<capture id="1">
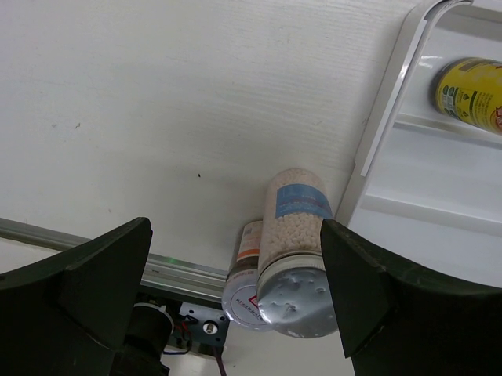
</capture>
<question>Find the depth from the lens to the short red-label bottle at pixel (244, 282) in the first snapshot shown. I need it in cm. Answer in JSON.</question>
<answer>{"value_cm": 24.8}</answer>
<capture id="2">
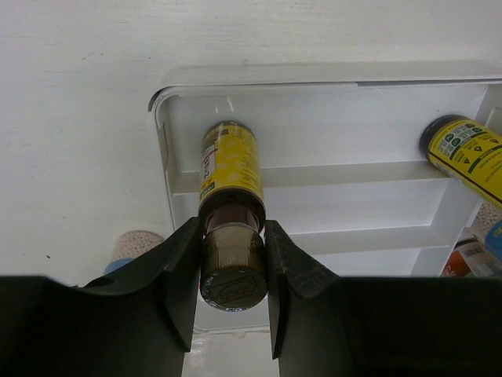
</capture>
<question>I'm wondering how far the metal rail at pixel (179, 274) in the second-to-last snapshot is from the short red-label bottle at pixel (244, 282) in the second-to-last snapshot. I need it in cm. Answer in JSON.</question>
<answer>{"value_cm": 15.9}</answer>
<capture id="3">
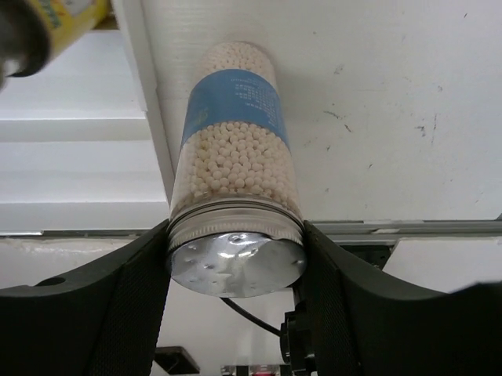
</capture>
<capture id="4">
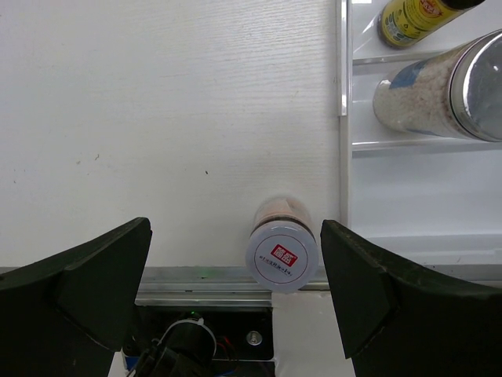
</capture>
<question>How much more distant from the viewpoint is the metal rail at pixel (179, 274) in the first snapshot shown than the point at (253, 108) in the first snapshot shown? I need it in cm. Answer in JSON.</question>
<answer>{"value_cm": 10.1}</answer>
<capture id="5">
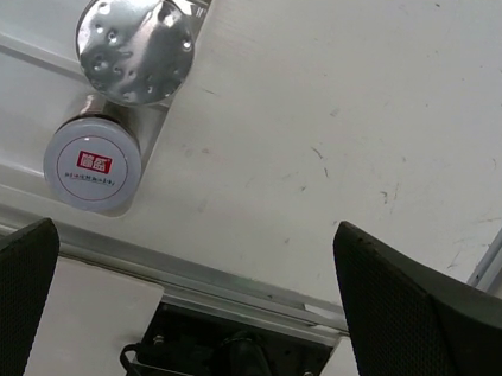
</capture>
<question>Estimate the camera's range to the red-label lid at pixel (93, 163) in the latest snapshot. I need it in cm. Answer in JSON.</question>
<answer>{"value_cm": 28.8}</answer>
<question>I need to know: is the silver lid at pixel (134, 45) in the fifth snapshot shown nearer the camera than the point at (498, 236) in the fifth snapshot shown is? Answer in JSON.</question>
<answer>{"value": true}</answer>
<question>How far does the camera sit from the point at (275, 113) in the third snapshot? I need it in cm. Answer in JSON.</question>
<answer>{"value_cm": 17.2}</answer>
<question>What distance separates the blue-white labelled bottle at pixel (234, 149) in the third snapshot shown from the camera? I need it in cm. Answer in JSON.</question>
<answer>{"value_cm": 13.8}</answer>
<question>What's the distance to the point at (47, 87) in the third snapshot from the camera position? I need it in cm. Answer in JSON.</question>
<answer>{"value_cm": 23.4}</answer>
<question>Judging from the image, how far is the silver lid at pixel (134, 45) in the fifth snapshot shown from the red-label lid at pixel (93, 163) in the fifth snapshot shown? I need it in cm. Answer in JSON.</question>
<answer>{"value_cm": 10.0}</answer>
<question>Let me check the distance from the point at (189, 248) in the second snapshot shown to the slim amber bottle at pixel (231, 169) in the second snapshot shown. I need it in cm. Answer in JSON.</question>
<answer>{"value_cm": 7.4}</answer>
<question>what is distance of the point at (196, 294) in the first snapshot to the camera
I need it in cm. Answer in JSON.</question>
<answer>{"value_cm": 38.6}</answer>
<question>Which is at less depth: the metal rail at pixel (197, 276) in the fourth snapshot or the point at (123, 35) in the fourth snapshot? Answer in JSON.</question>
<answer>{"value": "point at (123, 35) in the fourth snapshot"}</answer>
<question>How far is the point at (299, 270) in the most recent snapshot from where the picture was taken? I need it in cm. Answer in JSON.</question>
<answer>{"value_cm": 47.4}</answer>
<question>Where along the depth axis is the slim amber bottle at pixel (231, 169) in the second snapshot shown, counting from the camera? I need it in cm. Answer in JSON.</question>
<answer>{"value_cm": 17.5}</answer>
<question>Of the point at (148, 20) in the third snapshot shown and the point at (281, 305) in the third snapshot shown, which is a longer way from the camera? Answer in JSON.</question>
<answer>{"value": "point at (281, 305) in the third snapshot shown"}</answer>
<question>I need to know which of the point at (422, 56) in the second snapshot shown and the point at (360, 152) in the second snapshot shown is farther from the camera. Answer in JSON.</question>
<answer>{"value": "point at (360, 152) in the second snapshot shown"}</answer>
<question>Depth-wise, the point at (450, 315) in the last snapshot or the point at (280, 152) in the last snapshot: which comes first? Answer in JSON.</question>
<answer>{"value": "point at (450, 315) in the last snapshot"}</answer>
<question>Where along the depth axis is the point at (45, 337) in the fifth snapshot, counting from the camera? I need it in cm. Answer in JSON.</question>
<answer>{"value_cm": 43.5}</answer>
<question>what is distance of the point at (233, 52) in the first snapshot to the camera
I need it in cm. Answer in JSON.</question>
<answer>{"value_cm": 26.2}</answer>
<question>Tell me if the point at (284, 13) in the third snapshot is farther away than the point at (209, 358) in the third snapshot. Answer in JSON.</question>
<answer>{"value": false}</answer>
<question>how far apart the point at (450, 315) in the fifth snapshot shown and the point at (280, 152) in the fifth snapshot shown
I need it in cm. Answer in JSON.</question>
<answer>{"value_cm": 34.6}</answer>
